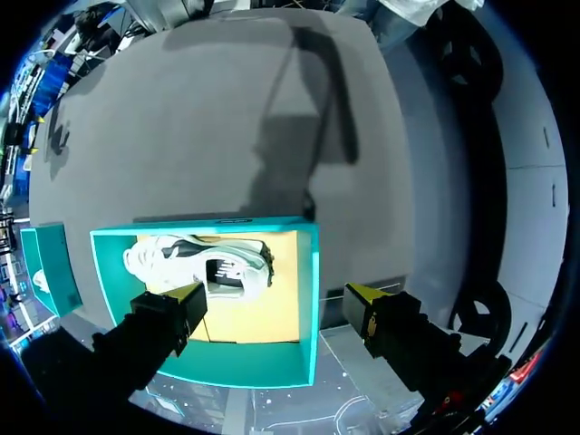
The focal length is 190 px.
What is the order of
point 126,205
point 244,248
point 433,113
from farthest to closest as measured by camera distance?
point 433,113 → point 126,205 → point 244,248

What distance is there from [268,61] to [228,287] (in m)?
0.473

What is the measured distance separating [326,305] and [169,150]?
0.470m

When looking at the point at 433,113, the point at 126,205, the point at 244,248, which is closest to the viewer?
the point at 244,248

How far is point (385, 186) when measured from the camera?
367 mm

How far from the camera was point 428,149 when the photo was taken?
36.9 centimetres

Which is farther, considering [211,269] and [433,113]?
[433,113]

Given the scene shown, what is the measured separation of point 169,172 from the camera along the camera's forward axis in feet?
1.100

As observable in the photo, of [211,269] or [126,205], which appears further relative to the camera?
[126,205]

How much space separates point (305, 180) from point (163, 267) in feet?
0.978

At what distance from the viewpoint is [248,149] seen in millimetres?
343

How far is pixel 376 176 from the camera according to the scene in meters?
0.363

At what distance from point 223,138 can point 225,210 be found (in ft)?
0.464

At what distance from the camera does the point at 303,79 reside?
1.101 feet

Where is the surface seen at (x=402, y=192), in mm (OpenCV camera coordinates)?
(269, -55, 371)

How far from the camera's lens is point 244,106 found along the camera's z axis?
1.097 ft

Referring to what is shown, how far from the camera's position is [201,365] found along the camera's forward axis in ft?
0.915

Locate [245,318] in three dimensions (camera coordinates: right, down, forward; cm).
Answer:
(-8.2, 21.6, 36.2)

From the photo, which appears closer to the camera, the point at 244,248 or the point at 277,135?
the point at 244,248

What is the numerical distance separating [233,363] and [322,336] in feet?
0.668

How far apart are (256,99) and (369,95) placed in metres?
0.257

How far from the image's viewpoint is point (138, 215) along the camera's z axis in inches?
13.25

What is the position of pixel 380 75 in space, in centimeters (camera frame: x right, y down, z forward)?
(24.7, -36.1, 34.4)
